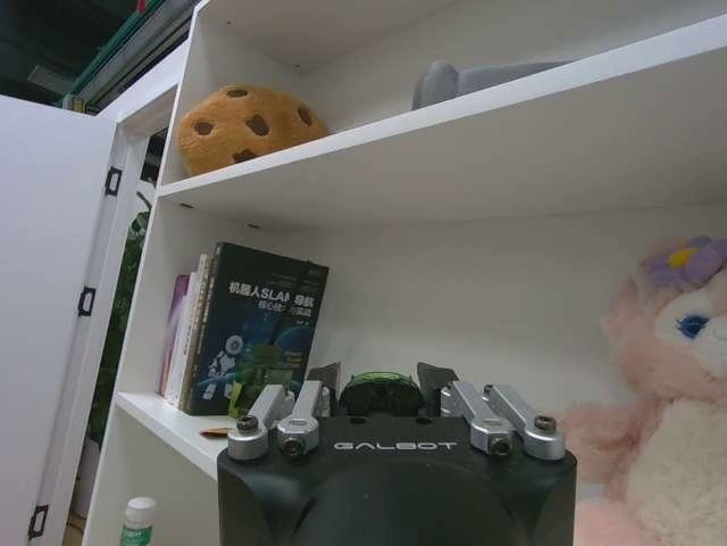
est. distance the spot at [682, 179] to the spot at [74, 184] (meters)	2.2
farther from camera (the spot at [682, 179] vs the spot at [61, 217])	spot at [61, 217]
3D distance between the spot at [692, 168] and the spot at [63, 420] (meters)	2.2
